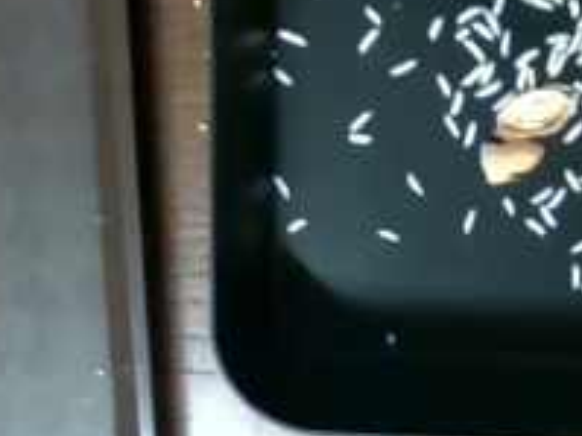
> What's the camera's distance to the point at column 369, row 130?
24.8 centimetres.
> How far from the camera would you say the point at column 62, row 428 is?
26.6 centimetres.
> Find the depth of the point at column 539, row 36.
24.1 centimetres.
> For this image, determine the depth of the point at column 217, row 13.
23.6 centimetres.
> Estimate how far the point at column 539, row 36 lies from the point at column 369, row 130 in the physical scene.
4.7 centimetres.
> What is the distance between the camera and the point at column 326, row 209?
25.2 centimetres.
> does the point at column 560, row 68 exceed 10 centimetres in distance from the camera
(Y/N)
Y.
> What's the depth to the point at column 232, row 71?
24.1 centimetres.
